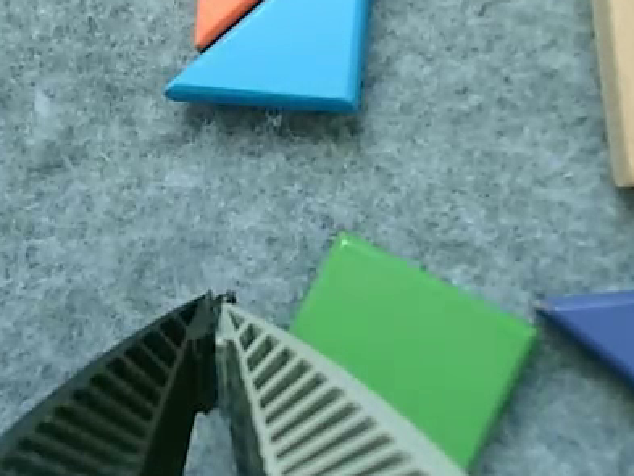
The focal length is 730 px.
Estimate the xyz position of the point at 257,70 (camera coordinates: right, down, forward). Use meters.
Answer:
(-0.010, -0.029, 0.124)

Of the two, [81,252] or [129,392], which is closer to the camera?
[129,392]

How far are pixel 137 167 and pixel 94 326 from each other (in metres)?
0.031

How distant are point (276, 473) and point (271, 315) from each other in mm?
48

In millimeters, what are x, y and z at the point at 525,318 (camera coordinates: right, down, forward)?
(35, 14, 130)

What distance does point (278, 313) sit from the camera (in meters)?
0.133

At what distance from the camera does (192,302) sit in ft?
0.417

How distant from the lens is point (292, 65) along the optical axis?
0.124 meters

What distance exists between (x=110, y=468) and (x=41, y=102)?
0.254 ft

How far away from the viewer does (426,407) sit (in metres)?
0.122

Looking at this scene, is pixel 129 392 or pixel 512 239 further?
pixel 512 239

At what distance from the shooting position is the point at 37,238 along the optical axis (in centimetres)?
13.5

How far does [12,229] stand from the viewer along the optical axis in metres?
0.136

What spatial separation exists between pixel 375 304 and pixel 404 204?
0.020 metres

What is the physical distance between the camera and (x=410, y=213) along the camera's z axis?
0.430ft

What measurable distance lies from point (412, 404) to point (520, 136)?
0.049m

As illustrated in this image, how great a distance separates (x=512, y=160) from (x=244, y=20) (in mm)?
52

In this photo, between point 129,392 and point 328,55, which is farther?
point 328,55

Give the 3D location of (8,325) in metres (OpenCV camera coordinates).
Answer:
(-0.059, 0.017, 0.136)

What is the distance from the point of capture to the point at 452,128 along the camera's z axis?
131mm

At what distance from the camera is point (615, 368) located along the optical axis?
121mm
